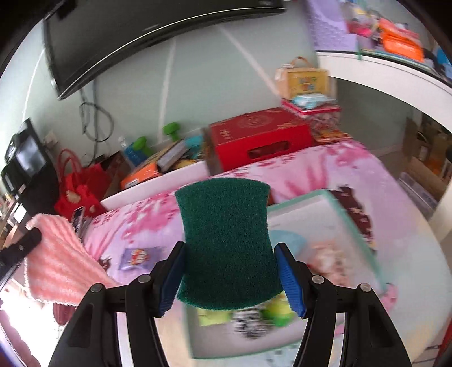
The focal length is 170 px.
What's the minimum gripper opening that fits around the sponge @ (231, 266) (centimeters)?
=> 5.6 cm
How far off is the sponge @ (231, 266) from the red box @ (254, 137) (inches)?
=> 18.9 in
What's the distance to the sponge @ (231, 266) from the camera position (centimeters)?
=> 10.2 cm
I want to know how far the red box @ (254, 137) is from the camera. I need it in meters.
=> 0.514 m
